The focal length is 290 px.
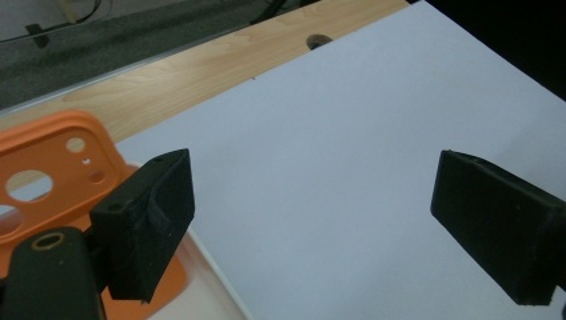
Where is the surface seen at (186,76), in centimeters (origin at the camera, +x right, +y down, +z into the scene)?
(-12.1, -10.6, 36.7)

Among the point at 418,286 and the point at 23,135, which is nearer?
the point at 23,135

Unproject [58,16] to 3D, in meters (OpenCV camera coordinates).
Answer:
(-1.019, -0.652, 1.307)

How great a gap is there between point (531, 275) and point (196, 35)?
4.988ft

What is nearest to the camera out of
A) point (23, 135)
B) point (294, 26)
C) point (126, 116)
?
point (23, 135)

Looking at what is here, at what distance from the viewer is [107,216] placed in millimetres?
63

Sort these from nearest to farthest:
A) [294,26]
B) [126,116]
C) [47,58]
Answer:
[126,116] → [294,26] → [47,58]

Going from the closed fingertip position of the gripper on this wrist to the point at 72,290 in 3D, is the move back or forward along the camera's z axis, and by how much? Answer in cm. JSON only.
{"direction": "back", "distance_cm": 6.4}

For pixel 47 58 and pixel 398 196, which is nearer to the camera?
pixel 398 196

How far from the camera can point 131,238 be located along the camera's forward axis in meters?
0.07

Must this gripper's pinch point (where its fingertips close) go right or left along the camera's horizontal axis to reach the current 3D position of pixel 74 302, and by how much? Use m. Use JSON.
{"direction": "left", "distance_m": 0.044}

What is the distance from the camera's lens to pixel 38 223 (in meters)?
0.15

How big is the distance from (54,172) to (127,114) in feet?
0.66

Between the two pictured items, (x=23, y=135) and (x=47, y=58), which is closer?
(x=23, y=135)

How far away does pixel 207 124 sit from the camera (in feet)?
1.03

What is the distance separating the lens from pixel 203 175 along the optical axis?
284 mm

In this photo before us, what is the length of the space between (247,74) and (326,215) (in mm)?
218

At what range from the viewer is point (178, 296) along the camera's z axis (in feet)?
0.75

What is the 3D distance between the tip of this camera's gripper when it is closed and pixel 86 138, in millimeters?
115

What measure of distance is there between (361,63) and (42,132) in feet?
1.24

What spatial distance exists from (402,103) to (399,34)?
152mm

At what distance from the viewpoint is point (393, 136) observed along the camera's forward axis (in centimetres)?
35.4

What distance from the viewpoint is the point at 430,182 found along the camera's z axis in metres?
0.33

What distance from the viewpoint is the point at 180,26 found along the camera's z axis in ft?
4.55

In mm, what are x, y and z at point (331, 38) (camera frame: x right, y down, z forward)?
(80, -194, 461)

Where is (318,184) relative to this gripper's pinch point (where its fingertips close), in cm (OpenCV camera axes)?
(2.8, 2.0, 19.0)

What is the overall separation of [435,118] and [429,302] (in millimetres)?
233
